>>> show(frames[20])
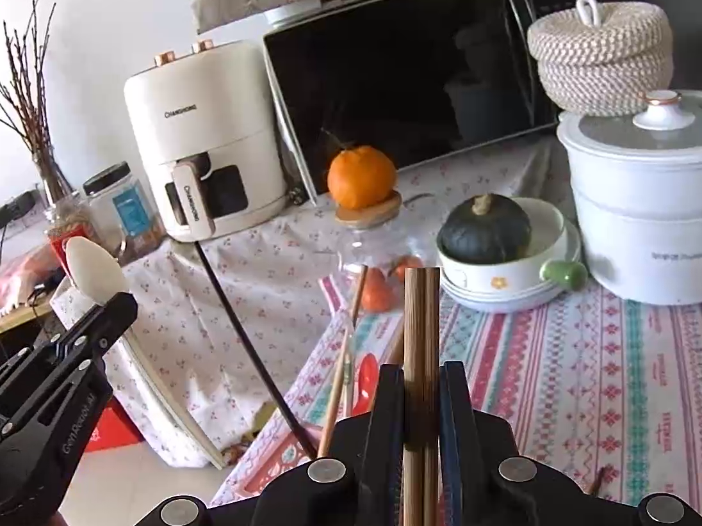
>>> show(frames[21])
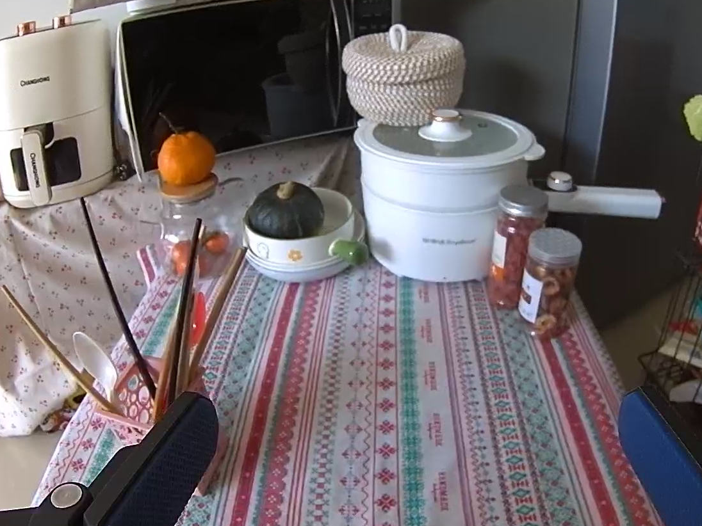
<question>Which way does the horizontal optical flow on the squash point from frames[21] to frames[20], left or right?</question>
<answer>Right</answer>
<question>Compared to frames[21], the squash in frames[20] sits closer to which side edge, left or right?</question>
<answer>Right</answer>
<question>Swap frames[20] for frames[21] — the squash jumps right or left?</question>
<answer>Left</answer>
